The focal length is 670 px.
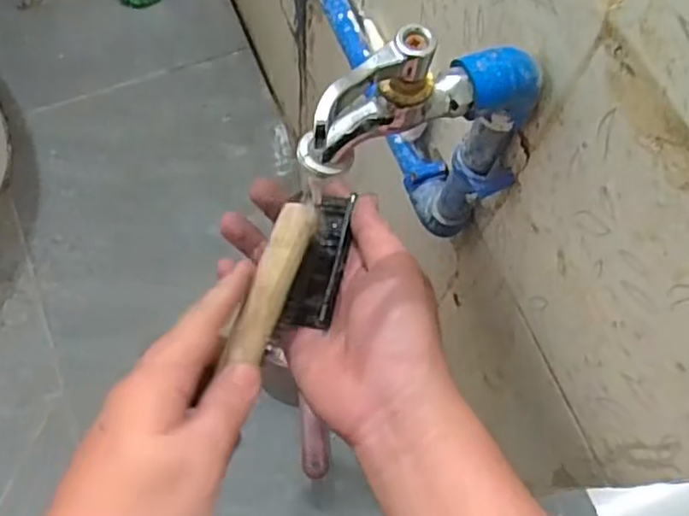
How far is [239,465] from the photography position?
31.15 inches

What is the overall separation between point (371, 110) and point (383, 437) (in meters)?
0.166

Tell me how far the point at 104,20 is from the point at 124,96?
143 mm

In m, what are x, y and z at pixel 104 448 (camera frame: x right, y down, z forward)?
(-0.109, 0.087, 0.303)

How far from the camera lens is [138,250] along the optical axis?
902mm

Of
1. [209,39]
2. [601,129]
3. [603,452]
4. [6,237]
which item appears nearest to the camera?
[601,129]

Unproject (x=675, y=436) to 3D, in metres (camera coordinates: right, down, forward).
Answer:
(0.153, 0.083, 0.309)

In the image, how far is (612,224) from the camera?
30.1 centimetres

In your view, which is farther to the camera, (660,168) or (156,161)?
(156,161)

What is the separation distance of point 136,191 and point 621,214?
75.5 cm

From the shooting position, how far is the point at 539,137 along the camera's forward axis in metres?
0.335

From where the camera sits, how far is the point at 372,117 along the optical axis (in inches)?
11.02

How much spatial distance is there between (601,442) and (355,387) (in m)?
0.147

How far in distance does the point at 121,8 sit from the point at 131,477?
0.909m

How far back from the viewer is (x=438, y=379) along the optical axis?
0.342 m

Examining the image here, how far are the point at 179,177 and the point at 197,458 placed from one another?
679 mm

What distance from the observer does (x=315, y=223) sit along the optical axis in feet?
1.250

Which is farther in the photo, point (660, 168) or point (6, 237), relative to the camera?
point (6, 237)

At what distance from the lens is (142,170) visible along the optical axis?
0.932 meters

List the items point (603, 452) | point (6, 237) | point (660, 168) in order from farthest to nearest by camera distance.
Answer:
point (6, 237)
point (603, 452)
point (660, 168)

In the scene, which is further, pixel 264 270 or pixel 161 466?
pixel 264 270

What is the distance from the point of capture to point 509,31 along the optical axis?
1.070 feet

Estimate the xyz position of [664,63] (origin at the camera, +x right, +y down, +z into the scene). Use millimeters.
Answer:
(113, -69, 235)
